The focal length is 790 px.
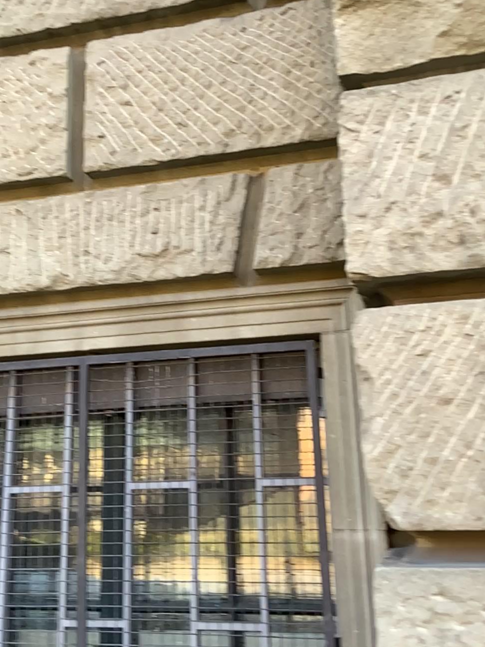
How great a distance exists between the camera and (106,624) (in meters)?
2.25

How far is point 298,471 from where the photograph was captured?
2.15m

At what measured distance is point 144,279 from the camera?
7.39ft

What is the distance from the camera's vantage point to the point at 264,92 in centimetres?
224

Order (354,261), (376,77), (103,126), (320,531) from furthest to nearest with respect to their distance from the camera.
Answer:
(103,126) > (320,531) > (376,77) > (354,261)

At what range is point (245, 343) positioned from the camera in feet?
7.42

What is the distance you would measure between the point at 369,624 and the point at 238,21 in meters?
1.67

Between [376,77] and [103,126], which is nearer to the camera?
[376,77]

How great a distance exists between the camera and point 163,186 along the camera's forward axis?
7.55ft

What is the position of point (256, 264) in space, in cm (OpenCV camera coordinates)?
(4, -16, 219)

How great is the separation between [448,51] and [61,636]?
1.81m

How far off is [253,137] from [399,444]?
40.5 inches

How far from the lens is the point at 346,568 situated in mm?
1991

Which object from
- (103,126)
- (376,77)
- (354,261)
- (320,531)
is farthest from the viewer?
(103,126)

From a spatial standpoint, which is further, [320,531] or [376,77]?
[320,531]

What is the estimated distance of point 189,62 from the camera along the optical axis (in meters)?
2.32

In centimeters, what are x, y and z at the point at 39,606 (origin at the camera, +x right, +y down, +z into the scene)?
(-58, 81, 231)

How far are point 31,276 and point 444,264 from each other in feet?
4.06

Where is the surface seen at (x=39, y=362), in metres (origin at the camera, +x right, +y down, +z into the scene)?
(-0.61, 0.12, 2.39)

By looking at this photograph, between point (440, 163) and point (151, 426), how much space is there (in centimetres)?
114

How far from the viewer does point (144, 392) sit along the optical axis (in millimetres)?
2372

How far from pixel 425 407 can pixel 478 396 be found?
102 mm
